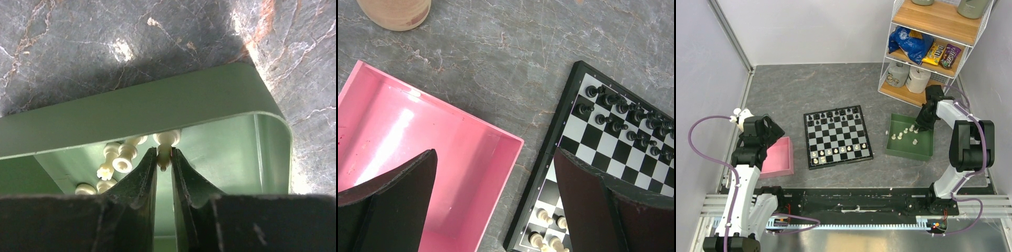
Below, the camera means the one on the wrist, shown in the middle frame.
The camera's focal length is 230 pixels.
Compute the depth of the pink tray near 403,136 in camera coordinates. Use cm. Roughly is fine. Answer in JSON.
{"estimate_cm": 26}
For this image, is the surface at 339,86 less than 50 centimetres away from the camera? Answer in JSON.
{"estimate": true}
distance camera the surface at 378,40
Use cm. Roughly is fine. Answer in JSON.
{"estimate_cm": 25}
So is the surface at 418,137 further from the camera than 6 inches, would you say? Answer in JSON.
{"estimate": true}
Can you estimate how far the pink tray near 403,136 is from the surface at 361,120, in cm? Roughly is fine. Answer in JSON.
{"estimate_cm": 5}
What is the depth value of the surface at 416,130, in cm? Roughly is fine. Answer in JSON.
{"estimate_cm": 26}
